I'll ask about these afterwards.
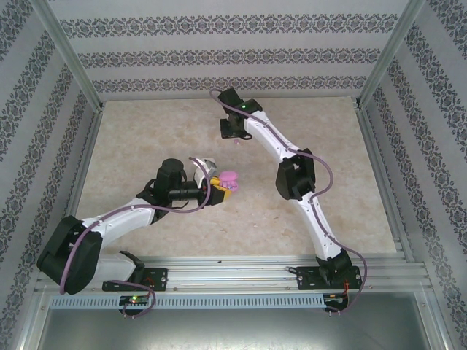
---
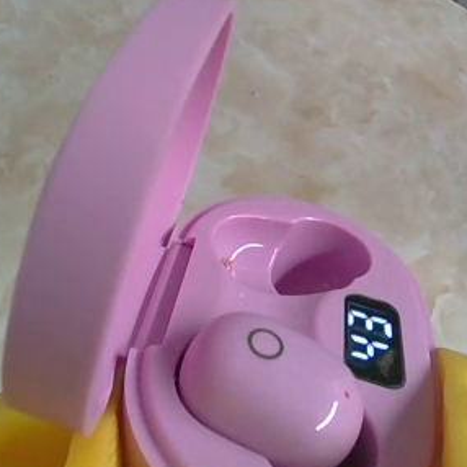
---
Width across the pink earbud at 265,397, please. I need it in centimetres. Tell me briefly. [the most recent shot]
My estimate is 1.4 cm.
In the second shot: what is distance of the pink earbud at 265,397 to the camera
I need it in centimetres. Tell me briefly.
6.7 cm, roughly.
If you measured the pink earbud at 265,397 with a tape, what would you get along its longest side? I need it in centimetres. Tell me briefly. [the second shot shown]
My estimate is 2.0 cm.
